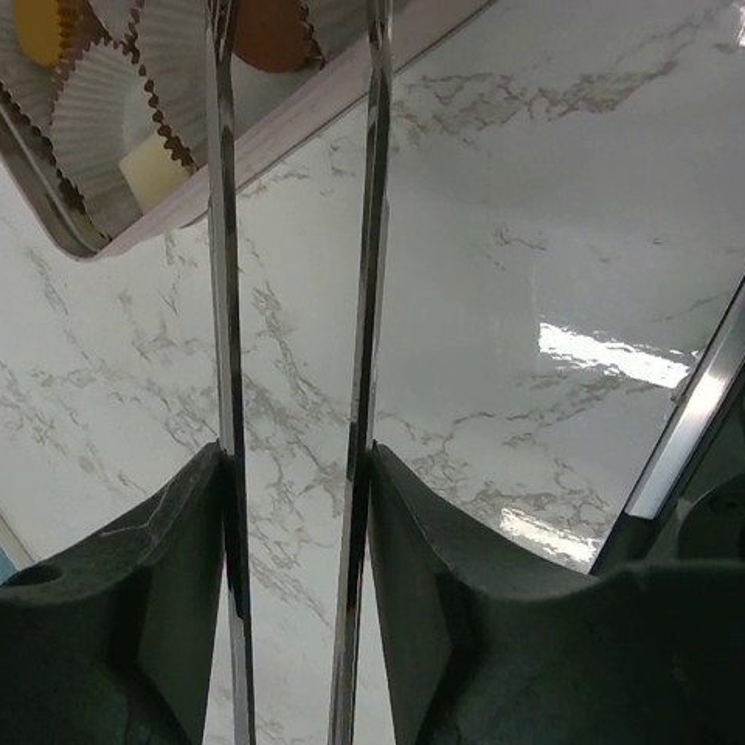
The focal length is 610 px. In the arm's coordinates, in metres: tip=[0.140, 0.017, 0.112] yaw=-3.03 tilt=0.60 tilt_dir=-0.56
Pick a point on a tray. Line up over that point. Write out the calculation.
Tray: pixel (426, 22)
Going straight down, the gripper lands at: (430, 308)
Gap right in the image ≈ -0.005 m
Gap up in the image ≈ 0.095 m
Image right, in the arm's axes = (cos(yaw), sin(yaw)) = (cos(-3.03), sin(-3.03)) = (-0.994, -0.111)
Image up, in the arm's axes = (-sin(yaw), cos(yaw)) = (0.111, -0.994)
Move = gap right × image right + gap up × image up = -0.005 × (-0.994, -0.111) + 0.095 × (0.111, -0.994) = (0.016, -0.094) m
New position = tip + move = (0.140, 0.017) + (0.016, -0.094) = (0.156, -0.077) m
Distance to move = √(0.016² + (-0.094)²) = 0.095 m
Lined up before moving (within 0.02 m)? 0.095 ≥ 0.02, so no
